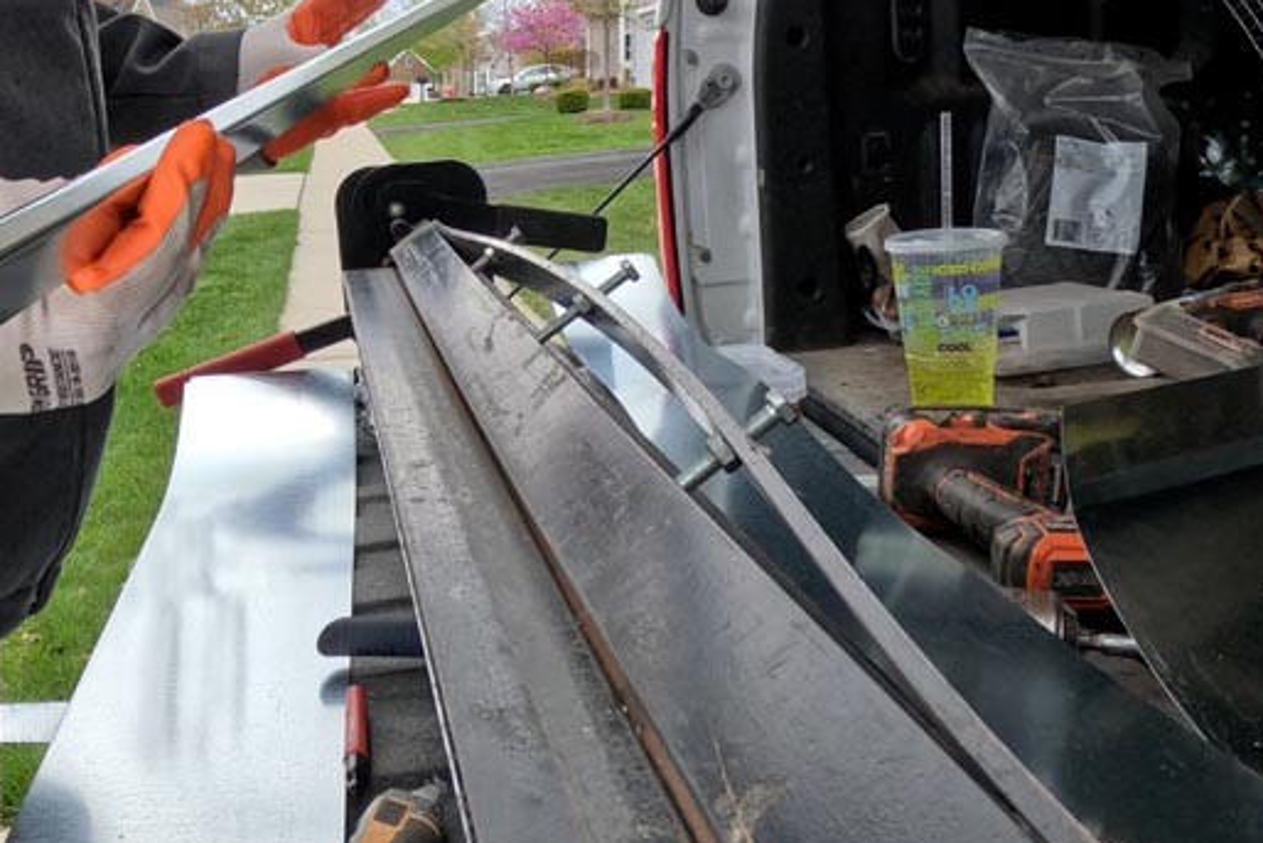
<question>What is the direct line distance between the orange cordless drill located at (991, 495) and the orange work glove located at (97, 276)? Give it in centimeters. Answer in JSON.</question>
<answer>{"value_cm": 69.8}</answer>
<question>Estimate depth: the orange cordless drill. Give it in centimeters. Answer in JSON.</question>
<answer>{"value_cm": 114.5}</answer>
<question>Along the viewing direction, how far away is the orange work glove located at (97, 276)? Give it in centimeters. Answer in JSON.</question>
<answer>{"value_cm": 69.0}</answer>
